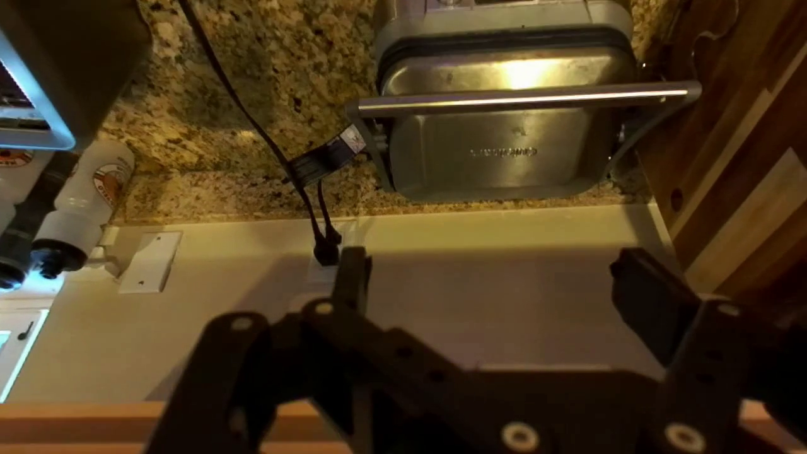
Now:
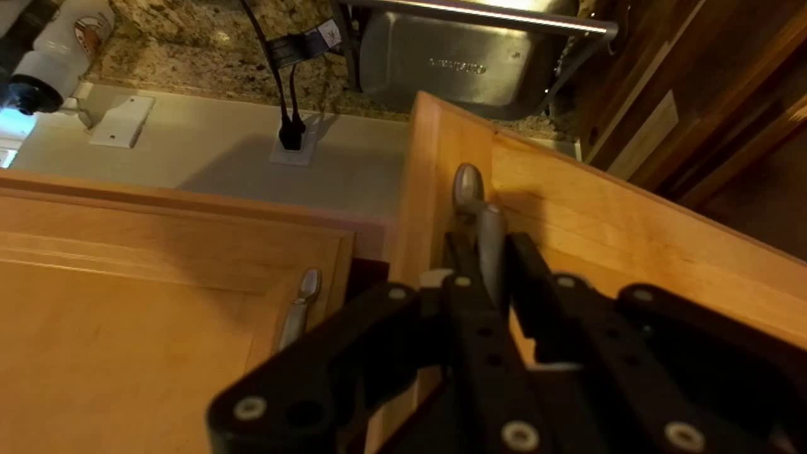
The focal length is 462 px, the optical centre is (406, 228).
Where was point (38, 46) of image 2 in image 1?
[59, 204]
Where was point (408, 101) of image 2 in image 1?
[450, 194]
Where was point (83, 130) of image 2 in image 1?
[111, 280]
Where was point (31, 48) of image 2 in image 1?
[53, 207]
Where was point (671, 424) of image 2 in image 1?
on the gripper
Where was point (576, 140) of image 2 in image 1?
[649, 200]
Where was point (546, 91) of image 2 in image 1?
[609, 158]
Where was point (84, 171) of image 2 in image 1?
[115, 327]
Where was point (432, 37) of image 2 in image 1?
[470, 128]
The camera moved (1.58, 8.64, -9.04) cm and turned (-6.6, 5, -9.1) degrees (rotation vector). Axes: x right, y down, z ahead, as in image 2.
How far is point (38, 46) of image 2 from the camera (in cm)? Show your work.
Same point in image 1: (59, 204)
Lens distortion: small
With the camera's turn undone = (59, 204) rotated by (6.6, -5, 9.1) degrees = (-3, 83)
Disparity in x = -3 - 38 = -41 px
Pixels from centre = -3 - 406 = -409 px
Depth = (focal length × move right - pixels from centre × move ahead) / disparity = (462 × 1.58 - (-409) × (-9.04)) / (-41) = (729.96 - 3697.36) / (-41) = -2967.4 / (-41) = 72.4 cm
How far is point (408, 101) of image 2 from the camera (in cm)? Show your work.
Same point in image 1: (450, 194)
Lens distortion: small
With the camera's turn undone = (450, 194) rotated by (6.6, -5, 9.1) degrees = (419, 145)
Disparity in y = 145 - 101 = 44 px
Pixels from centre = 145 - 228 = -83 px
Depth = (focal length × move down - pixels from centre × move ahead) / disparity = (462 × 8.64 - (-83) × (-9.04)) / 44 = (3991.68 - 750.32) / 44 = 3241.36 / 44 = 73.7 cm
